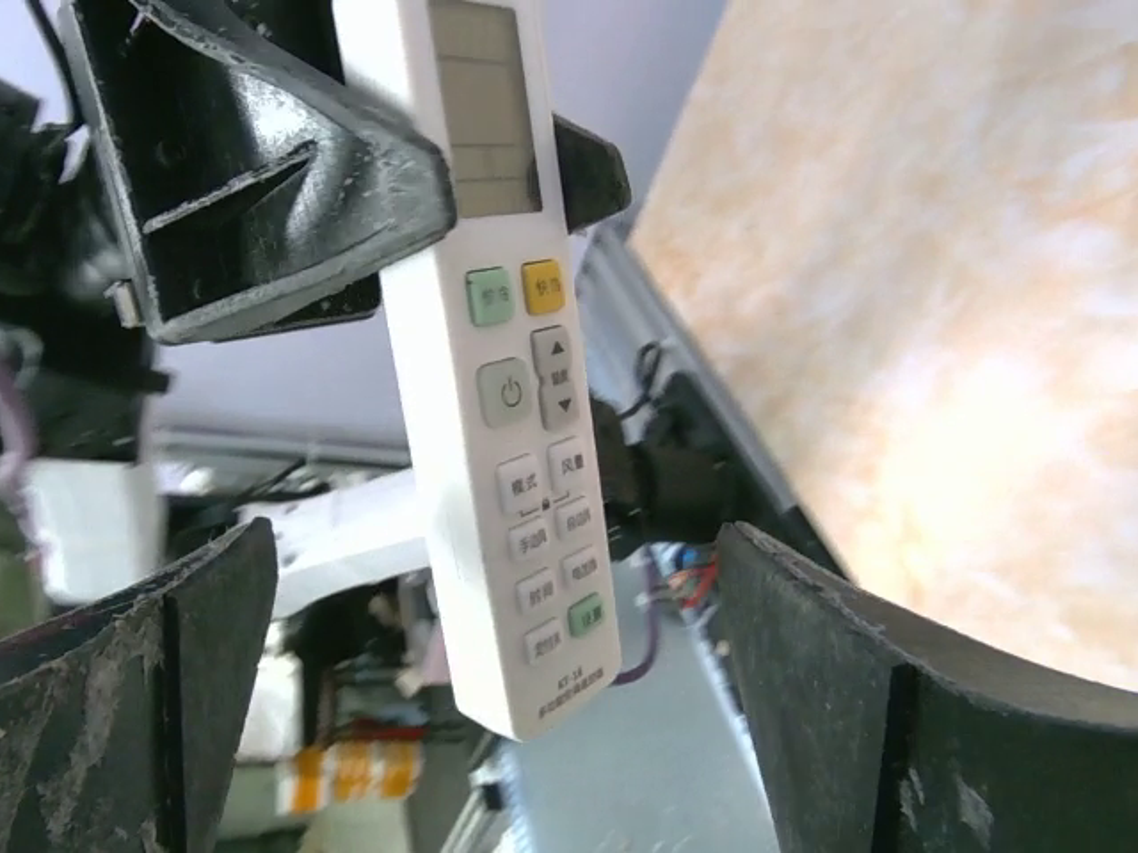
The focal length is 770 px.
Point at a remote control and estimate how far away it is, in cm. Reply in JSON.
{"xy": [445, 57], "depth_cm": 13.1}
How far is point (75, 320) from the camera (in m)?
0.265
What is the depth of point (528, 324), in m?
0.148
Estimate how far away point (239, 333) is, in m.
0.163
